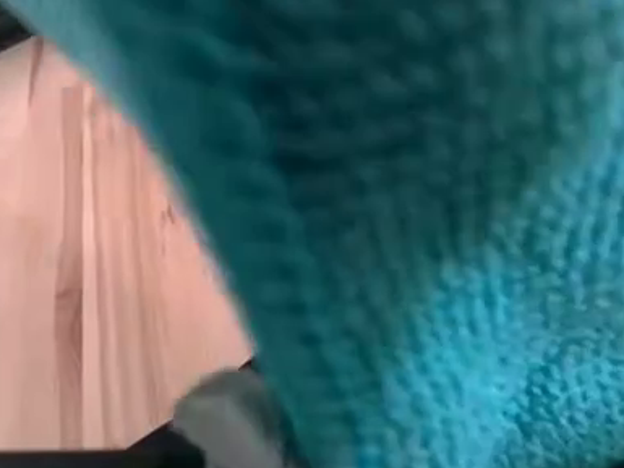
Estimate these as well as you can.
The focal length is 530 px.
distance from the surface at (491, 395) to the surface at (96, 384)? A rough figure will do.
8 inches
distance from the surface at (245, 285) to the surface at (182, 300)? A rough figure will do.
7 inches
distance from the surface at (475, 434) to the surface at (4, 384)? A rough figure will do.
10 inches
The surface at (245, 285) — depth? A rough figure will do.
2 inches
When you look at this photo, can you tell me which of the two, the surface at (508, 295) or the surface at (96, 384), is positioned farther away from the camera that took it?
the surface at (96, 384)
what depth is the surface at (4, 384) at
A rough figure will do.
9 inches
